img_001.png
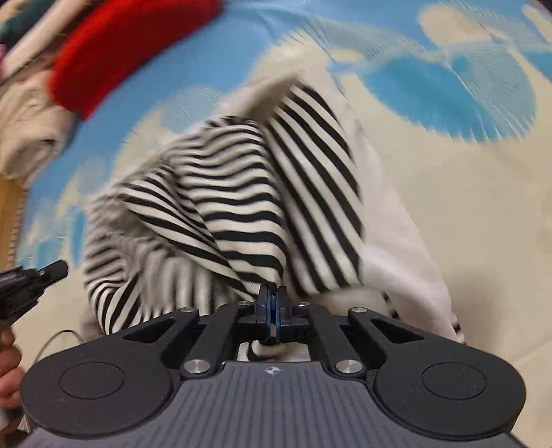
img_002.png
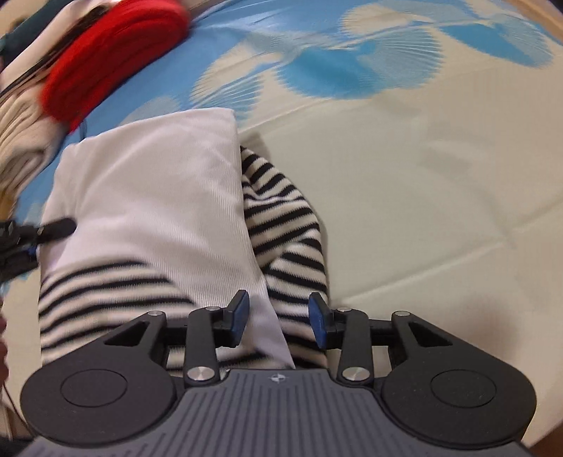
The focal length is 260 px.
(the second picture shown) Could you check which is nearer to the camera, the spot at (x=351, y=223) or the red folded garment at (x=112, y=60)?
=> The spot at (x=351, y=223)
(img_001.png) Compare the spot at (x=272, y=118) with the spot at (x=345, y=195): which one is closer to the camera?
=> The spot at (x=345, y=195)
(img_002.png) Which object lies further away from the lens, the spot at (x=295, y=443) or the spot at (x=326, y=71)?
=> The spot at (x=326, y=71)
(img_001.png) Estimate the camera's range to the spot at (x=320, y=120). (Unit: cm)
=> 24.5 centimeters
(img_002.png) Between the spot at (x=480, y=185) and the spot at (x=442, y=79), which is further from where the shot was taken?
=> The spot at (x=442, y=79)
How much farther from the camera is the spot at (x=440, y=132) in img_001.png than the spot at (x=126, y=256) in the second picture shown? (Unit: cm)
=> 5.0 centimeters
